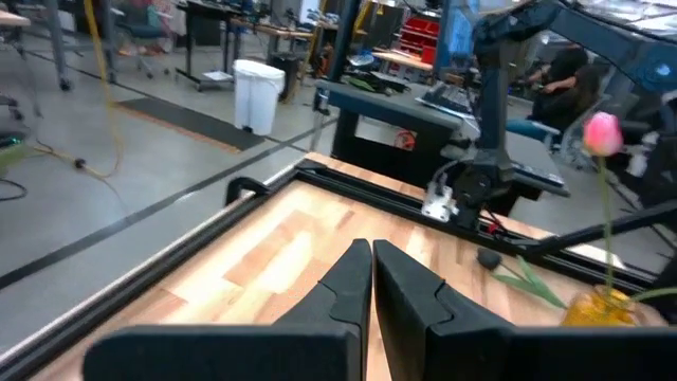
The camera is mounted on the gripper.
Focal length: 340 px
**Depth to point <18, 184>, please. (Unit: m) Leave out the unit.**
1.888

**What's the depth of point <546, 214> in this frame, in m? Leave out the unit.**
3.044

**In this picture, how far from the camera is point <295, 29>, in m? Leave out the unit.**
5.035

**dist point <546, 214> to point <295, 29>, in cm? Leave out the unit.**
413.2

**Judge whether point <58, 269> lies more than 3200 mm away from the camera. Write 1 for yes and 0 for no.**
0

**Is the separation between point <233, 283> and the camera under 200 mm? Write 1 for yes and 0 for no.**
0

